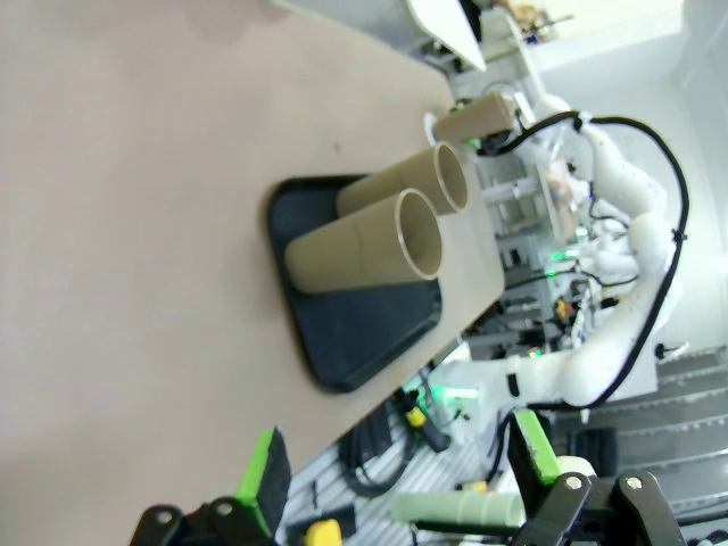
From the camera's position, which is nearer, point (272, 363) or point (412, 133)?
point (272, 363)

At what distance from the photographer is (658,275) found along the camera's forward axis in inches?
28.33

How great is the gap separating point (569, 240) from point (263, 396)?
2206 mm

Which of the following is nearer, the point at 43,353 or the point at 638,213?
the point at 43,353

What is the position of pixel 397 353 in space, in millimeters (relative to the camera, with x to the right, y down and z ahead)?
(48, 104, 575)

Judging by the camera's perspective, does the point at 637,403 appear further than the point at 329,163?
Yes

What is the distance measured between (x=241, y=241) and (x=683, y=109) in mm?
4917

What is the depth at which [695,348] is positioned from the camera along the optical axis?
3273mm

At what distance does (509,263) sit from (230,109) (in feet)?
7.67

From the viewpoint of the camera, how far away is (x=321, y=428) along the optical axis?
0.45 metres

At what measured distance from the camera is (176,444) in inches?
12.22

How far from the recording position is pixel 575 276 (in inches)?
86.79

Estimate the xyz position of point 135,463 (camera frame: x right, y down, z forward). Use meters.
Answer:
(-0.184, 0.149, 0.276)

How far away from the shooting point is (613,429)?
269.8cm

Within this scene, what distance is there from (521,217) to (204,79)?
2.86 metres

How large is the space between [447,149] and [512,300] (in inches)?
86.48

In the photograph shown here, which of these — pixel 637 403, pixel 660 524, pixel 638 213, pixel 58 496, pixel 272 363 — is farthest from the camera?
pixel 637 403

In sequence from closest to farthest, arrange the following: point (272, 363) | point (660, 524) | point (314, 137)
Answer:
point (660, 524) < point (272, 363) < point (314, 137)

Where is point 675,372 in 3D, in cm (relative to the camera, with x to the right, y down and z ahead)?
(301.8, 90.3, 312.8)

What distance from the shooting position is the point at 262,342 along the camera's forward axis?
40.6 cm

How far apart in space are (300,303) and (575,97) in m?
4.50

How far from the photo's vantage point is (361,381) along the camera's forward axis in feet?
1.64

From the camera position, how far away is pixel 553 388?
801 mm
